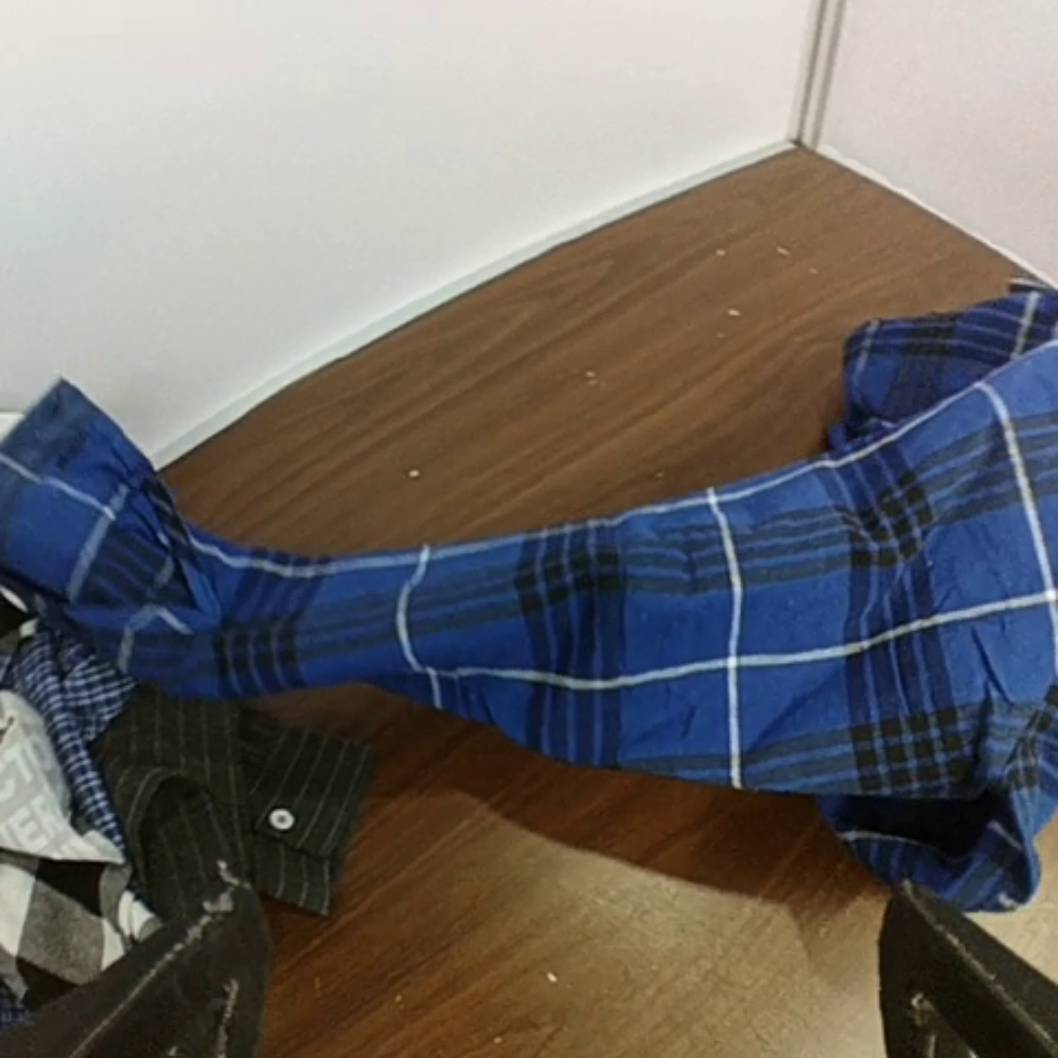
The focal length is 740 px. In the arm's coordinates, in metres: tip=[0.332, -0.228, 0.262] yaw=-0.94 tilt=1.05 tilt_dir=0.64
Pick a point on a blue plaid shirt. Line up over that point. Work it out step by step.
Blue plaid shirt: at (907, 627)
Where the gripper would land: (581, 992)
Gap right in the picture ≈ 0.119 m
Gap up in the picture ≈ 0.112 m
Picture right, in the arm's axes = (cos(yaw), sin(yaw)) = (cos(-0.94), sin(-0.94)) = (0.590, -0.808)
Picture up, in the arm's axes = (-sin(yaw), cos(yaw)) = (0.808, 0.590)
Move = gap right × picture right + gap up × picture up = 0.119 × (0.590, -0.808) + 0.112 × (0.808, 0.590) = (0.161, -0.030) m
Goal = tip + move = (0.332, -0.228) + (0.161, -0.030) = (0.493, -0.258) m
Distance to move = √(0.161² + (-0.030)²) = 0.164 m
Lined up already (within 0.02 m)? 0.164 ≥ 0.02, so no
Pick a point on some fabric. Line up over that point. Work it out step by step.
Fabric: at (225, 792)
Where the gripper would land: (581, 992)
Gap right in the picture ≈ -0.158 m
Gap up in the picture ≈ 0.074 m
Picture right, in the arm's axes = (cos(yaw), sin(yaw)) = (cos(-0.94), sin(-0.94)) = (0.590, -0.808)
Picture up, in the arm's axes = (-sin(yaw), cos(yaw)) = (0.808, 0.590)
Move = gap right × picture right + gap up × picture up = -0.158 × (0.590, -0.808) + 0.074 × (0.808, 0.590) = (-0.033, 0.171) m
Goal = tip + move = (0.332, -0.228) + (-0.033, 0.171) = (0.299, -0.057) m
Distance to move = √((-0.033)² + 0.171²) = 0.174 m
Lined up already (within 0.02 m)? 0.174 ≥ 0.02, so no
